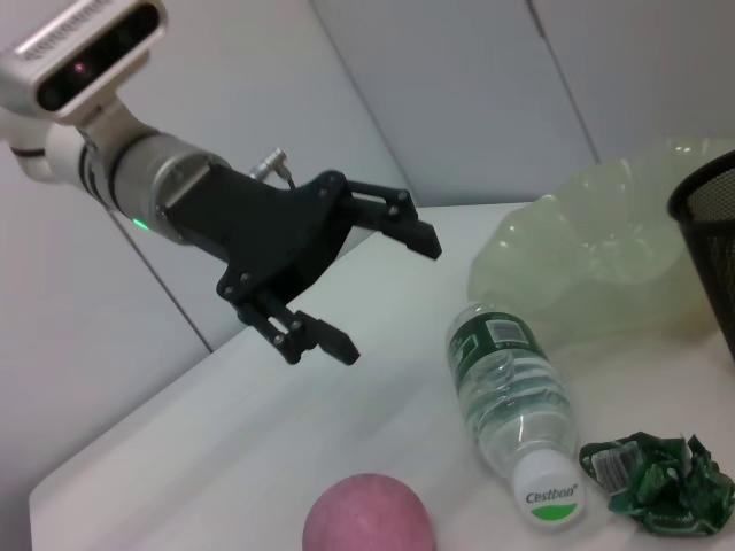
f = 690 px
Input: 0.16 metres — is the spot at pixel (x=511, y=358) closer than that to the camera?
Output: no
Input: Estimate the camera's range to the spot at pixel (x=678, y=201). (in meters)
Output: It's about 0.357 metres away.
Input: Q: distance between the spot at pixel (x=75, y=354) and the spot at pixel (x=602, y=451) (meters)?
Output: About 0.669 metres, straight-line.
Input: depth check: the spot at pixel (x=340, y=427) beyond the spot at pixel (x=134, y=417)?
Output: no
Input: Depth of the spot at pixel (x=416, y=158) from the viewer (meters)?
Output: The camera is 0.941 metres from the spot at pixel (x=416, y=158).
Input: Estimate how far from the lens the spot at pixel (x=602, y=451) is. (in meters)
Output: Roughly 0.339 metres.
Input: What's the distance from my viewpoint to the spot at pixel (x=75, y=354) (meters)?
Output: Looks like 0.822 metres.
